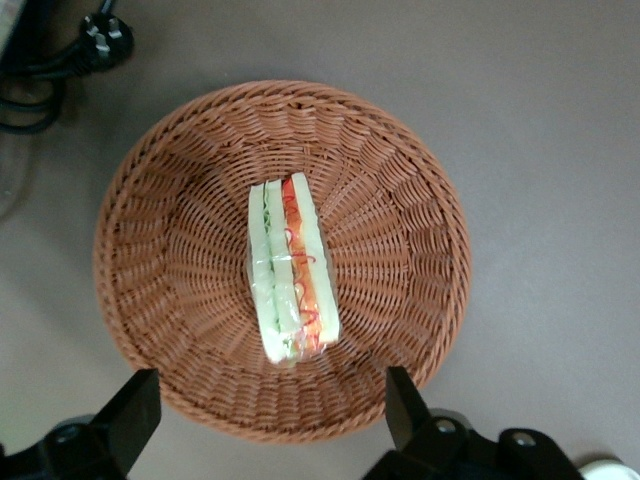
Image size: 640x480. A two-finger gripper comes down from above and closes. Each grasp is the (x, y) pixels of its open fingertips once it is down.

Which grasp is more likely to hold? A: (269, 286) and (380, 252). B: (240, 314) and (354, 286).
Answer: B

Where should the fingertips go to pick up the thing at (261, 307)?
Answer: [[239, 303], [349, 282]]

